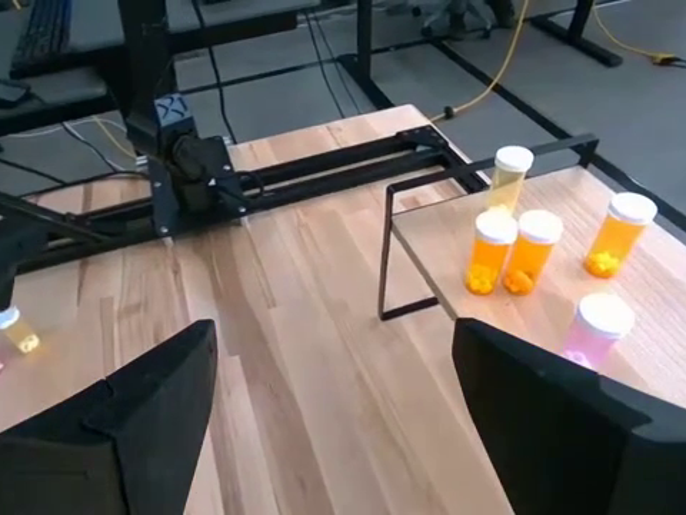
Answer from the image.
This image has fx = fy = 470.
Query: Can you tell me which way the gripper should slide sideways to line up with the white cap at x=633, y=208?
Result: right
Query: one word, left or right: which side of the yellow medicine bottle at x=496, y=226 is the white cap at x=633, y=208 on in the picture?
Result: right
